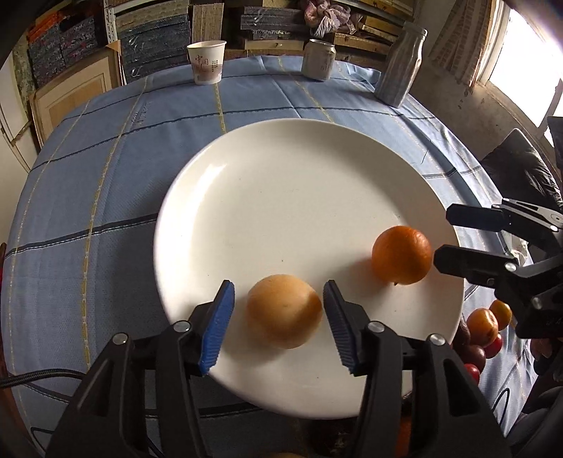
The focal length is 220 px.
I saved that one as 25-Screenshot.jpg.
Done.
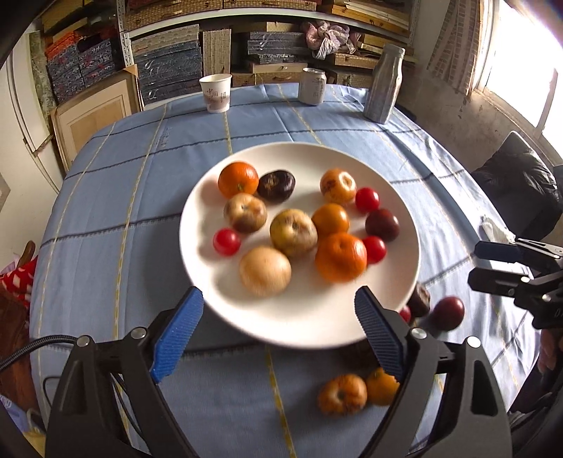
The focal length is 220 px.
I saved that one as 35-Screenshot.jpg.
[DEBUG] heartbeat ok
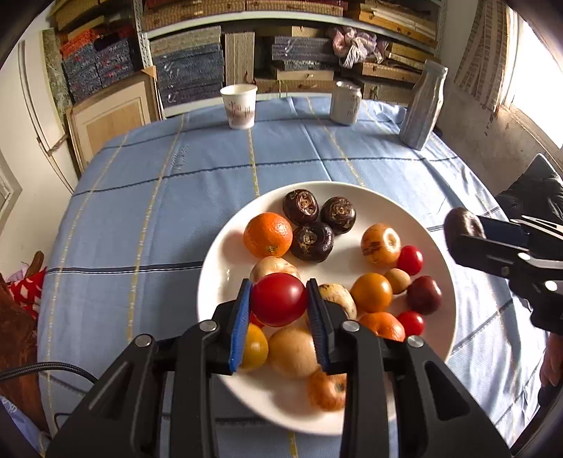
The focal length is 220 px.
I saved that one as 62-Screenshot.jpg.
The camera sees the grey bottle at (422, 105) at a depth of 31.8 cm.
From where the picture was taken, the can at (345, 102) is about 38.2 cm away.
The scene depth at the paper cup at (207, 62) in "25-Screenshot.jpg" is 28.4 cm.
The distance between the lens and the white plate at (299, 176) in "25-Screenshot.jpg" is 20.3 cm.
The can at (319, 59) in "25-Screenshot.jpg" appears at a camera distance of 32.9 cm.
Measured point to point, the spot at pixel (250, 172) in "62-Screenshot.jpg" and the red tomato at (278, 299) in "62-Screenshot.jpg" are 25.1 cm apart.
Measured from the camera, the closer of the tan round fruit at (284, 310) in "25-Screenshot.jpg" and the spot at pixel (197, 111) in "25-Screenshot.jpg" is the tan round fruit at (284, 310) in "25-Screenshot.jpg".
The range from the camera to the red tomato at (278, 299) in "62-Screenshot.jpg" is 10.5 cm.
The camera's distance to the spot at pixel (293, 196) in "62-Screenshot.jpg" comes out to 23.0 cm.
